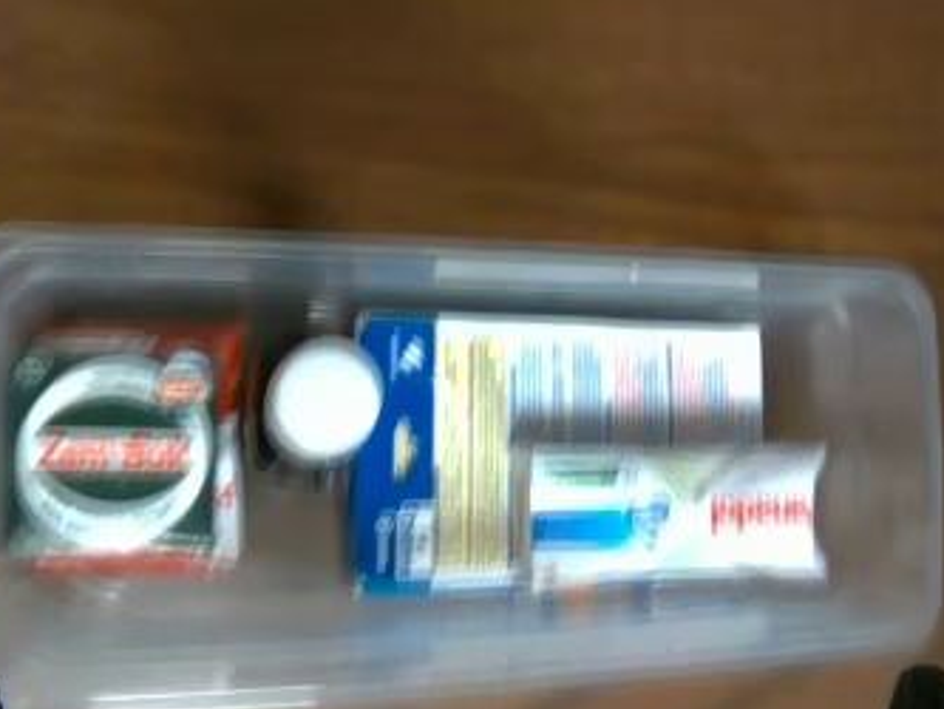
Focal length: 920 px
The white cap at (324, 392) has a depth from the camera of 266 mm.
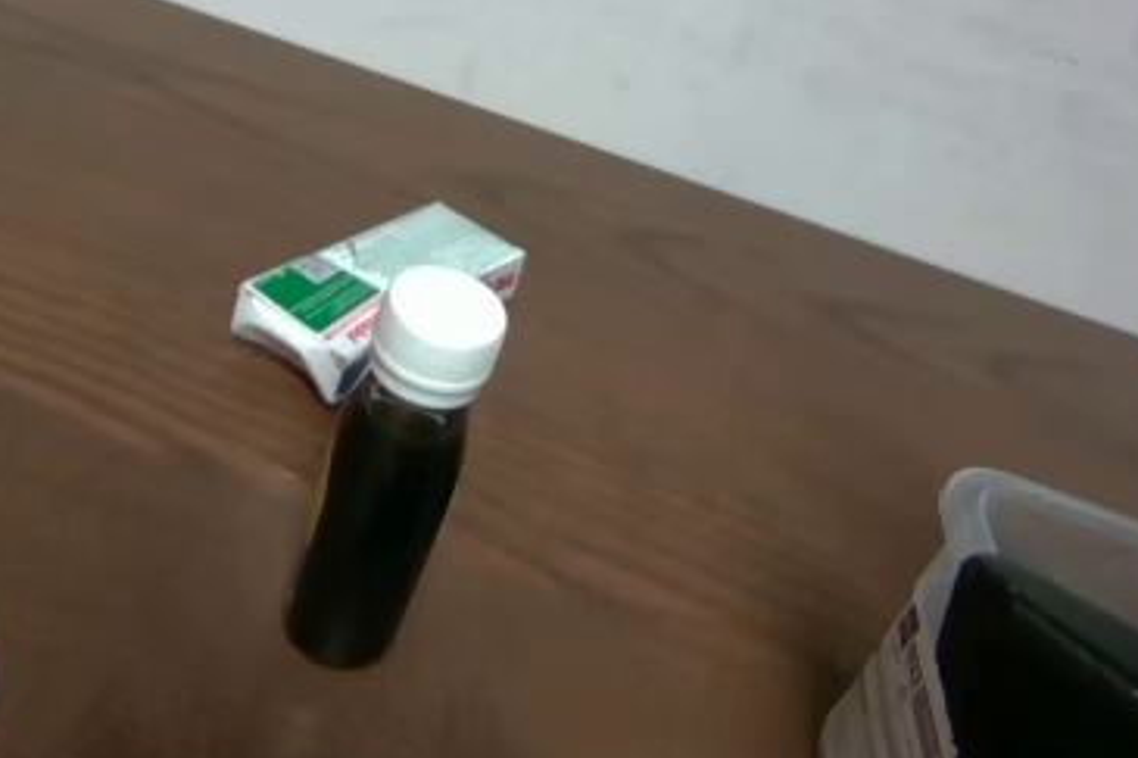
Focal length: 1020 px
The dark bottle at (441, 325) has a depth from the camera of 230 mm.
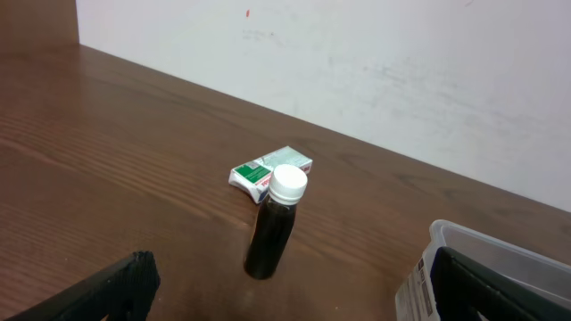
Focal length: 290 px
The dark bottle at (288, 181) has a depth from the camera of 231 mm.
